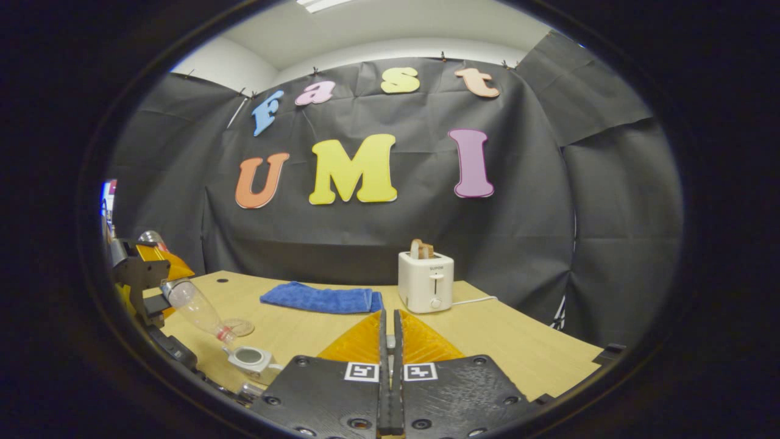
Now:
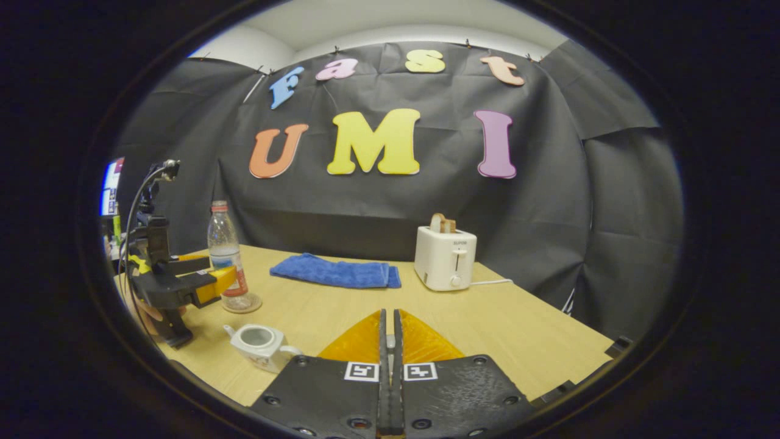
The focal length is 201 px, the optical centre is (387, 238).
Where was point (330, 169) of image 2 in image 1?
[312, 200]
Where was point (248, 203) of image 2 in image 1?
[236, 233]
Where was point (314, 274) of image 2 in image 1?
[300, 301]
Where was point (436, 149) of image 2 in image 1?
[412, 174]
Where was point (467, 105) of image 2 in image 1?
[442, 125]
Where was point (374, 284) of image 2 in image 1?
[357, 310]
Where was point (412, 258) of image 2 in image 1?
[395, 282]
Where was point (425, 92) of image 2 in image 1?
[400, 115]
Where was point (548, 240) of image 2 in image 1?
[531, 253]
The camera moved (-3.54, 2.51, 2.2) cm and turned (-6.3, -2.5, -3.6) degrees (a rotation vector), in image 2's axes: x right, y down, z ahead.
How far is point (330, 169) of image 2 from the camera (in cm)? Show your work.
Same point in image 1: (312, 200)
Lens distortion: too large to triangulate
Depth by eye ≈ 75.8 cm
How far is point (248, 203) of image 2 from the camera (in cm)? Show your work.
Same point in image 1: (236, 233)
Lens distortion: too large to triangulate
Depth by eye ≈ 81.8 cm
